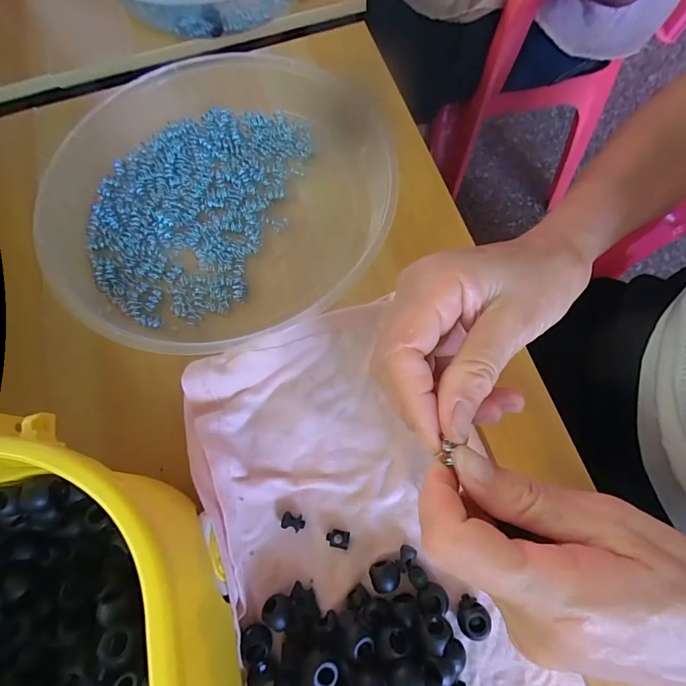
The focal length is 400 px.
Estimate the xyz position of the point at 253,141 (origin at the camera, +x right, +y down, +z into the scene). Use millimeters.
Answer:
(-70, -156, 308)

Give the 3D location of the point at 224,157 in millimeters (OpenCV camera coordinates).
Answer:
(-91, -143, 306)

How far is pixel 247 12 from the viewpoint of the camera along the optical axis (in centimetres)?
35.5

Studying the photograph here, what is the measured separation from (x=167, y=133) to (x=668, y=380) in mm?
420

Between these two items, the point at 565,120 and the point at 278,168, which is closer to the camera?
the point at 278,168

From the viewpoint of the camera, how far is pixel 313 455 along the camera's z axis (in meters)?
0.230

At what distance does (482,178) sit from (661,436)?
2.600 feet

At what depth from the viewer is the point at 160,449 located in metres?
0.240

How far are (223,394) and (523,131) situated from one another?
105.0 cm

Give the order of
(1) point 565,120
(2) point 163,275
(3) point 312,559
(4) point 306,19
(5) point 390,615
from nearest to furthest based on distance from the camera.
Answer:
1. (5) point 390,615
2. (3) point 312,559
3. (2) point 163,275
4. (4) point 306,19
5. (1) point 565,120

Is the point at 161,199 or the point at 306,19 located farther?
the point at 306,19

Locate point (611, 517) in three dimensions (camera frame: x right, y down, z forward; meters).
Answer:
(0.096, 0.062, 0.142)

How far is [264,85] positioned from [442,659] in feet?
1.266

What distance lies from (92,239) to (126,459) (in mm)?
161

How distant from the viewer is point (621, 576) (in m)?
0.126

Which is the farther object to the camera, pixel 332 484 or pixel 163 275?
pixel 163 275

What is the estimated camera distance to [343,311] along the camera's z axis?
24.4cm

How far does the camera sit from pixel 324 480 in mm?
225

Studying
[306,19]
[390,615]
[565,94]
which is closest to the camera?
[390,615]

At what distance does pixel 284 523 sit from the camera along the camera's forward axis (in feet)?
0.708

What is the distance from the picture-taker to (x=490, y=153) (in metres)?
0.950

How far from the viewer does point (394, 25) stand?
490mm

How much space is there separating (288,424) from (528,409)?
144mm
